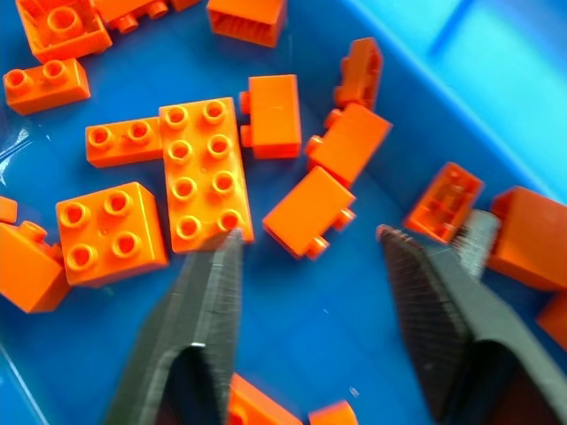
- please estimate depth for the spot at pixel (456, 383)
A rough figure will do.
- The depth is 64 mm.
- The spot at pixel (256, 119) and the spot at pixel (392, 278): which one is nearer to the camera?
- Looks like the spot at pixel (392, 278).
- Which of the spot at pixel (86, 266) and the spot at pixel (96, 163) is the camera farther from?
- The more distant is the spot at pixel (96, 163).
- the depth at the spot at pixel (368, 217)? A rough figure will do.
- Roughly 144 mm.
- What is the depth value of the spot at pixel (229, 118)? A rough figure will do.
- It's 144 mm away.
